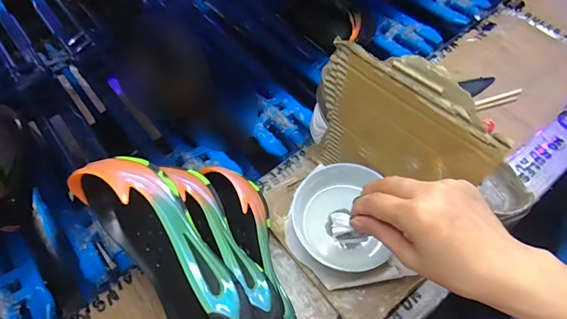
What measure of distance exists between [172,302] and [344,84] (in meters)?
0.256

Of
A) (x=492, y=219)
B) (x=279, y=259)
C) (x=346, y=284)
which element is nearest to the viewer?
(x=492, y=219)

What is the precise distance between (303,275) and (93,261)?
0.876 ft

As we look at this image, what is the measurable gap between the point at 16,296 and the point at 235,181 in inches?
12.99

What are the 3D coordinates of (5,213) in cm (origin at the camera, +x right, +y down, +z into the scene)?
(-35.4, 6.9, 46.9)

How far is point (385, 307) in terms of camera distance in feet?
1.222

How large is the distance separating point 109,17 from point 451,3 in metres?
0.651

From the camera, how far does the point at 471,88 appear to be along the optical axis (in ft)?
1.742

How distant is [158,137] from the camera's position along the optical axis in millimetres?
573

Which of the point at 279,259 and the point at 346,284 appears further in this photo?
the point at 279,259

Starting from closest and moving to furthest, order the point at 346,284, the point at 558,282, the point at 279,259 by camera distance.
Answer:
1. the point at 558,282
2. the point at 346,284
3. the point at 279,259

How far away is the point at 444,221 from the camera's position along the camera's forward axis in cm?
24.9

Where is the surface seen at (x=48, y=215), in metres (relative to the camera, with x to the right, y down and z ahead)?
(-0.308, 0.073, 0.482)

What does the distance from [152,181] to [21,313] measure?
0.304 meters

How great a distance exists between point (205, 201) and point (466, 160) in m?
0.228

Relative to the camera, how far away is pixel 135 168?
0.298 meters

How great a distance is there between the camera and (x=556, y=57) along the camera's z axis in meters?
0.545

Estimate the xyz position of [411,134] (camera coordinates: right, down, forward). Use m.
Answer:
(0.117, -0.022, 0.336)

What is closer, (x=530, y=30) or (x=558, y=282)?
(x=558, y=282)

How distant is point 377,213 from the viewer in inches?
11.20

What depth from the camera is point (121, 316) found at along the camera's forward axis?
38.9cm

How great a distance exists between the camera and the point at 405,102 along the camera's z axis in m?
0.324
